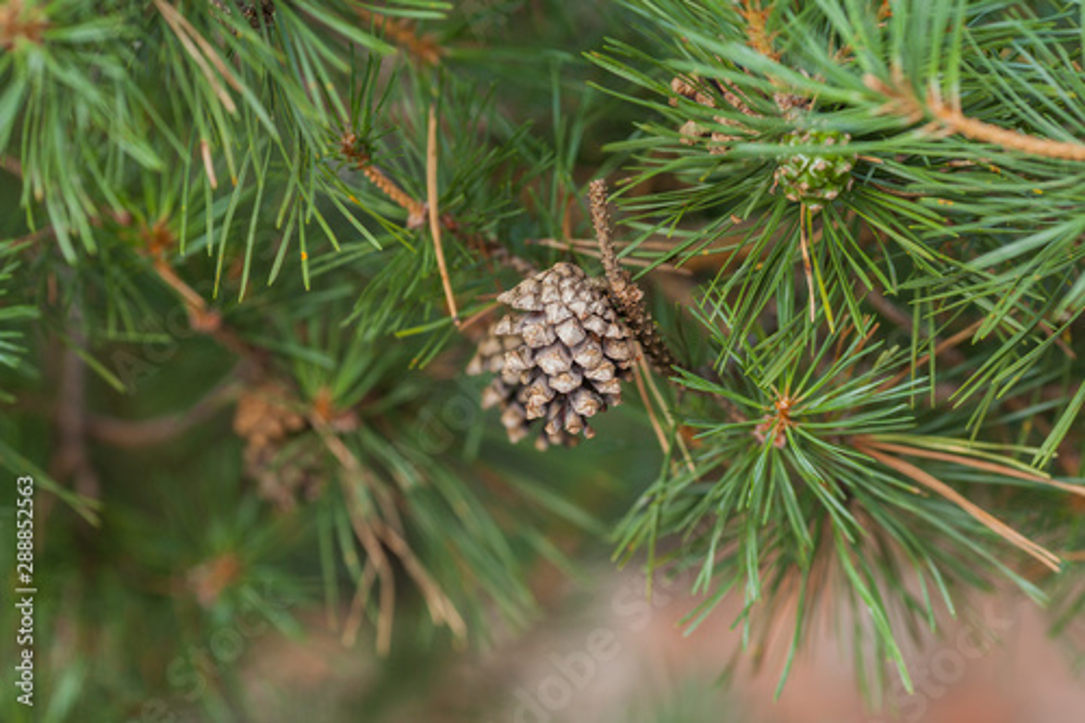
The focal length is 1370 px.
How far from the pine cone at pixel (554, 357) is the pine needle at pixel (964, 506)? Reply in plain English.
It's about 0.111 m.
What depth does the camera see the point at (458, 207) at? Reply in plain English.
Looks like 0.348 m.
Guess how far the pine needle at pixel (964, 506) is from the lens. Reply in plain English.
That's 0.332 m.
Would you say the point at (560, 385) is behind the point at (322, 463), depth-wise, from the camera's view?
nope
Where along the depth axis is the point at (723, 94), counting from the camera? Reply in plain English.
Roughly 0.307 m from the viewpoint.
At what distance from the camera does the pine cone at pixel (554, 357) appear? Reply in plain English.
0.300 m, roughly.
